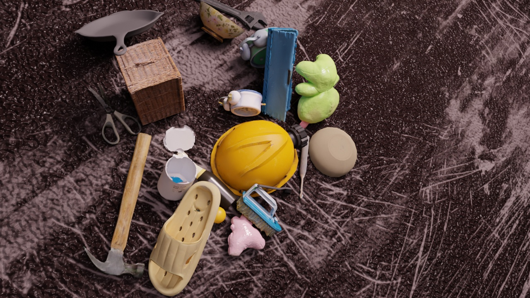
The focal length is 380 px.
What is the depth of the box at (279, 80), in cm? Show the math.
Opposite edges: (283, 28), (274, 118)
Physical size across the view ≈ 24.2 cm
Apparent size = √((283 − 274)² + (118 − 28)²) = 90 px
Distance from the camera = focal length × physical size ÷ apparent size = 380 × 24.2 ÷ 90 = 102.2 cm
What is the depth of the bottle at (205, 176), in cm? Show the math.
Opposite edges: (176, 152), (232, 204)
Physical size across the view ≈ 18.8 cm
Apparent size = √((232 − 176)² + (204 − 152)²) = 76 px
Distance from the camera = focal length × physical size ÷ apparent size = 380 × 18.8 ÷ 76 = 94.0 cm
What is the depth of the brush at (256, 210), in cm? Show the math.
Opposite edges: (242, 194), (281, 228)
Physical size across the view ≈ 12.9 cm
Apparent size = √((281 − 242)² + (228 − 194)²) = 52 px
Distance from the camera = focal length × physical size ÷ apparent size = 380 × 12.9 ÷ 52 = 94.3 cm
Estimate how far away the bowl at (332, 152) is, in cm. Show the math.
Opposite edges: (332, 127), (332, 177)
Physical size across the view ≈ 14.5 cm
Apparent size = 177 − 127 = 50 px
Distance from the camera = focal length × physical size ÷ apparent size = 380 × 14.5 ÷ 50 = 110.2 cm
